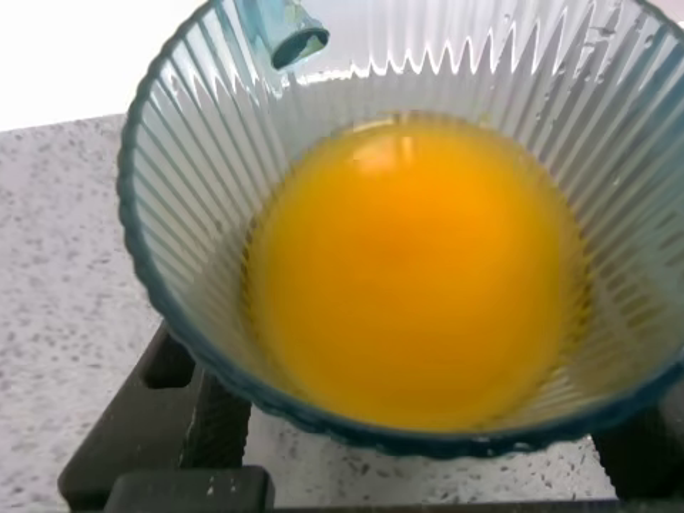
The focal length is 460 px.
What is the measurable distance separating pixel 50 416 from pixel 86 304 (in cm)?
5.1

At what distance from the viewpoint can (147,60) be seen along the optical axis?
0.254 meters

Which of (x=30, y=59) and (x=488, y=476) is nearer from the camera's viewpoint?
(x=488, y=476)

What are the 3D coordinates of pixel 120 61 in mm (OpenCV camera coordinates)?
(-120, -105, 254)

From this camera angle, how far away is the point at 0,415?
0.205m

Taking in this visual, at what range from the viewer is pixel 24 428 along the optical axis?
20.1 centimetres

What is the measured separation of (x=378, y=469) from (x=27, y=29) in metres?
0.265

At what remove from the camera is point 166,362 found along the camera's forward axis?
89mm

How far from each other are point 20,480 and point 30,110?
20.1 cm

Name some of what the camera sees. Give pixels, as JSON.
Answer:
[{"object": "cup", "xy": [661, 214]}, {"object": "liquid", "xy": [412, 271]}]

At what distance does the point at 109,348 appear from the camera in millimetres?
212

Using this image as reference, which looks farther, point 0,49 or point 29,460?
point 0,49

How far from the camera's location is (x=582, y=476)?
16.4cm

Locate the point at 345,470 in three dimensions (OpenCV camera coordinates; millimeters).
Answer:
(2, 82, 177)

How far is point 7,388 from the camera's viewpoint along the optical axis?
210 mm

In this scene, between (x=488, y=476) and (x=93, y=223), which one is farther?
(x=93, y=223)

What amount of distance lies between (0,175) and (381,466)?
25.9cm

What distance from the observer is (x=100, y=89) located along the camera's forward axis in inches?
10.49
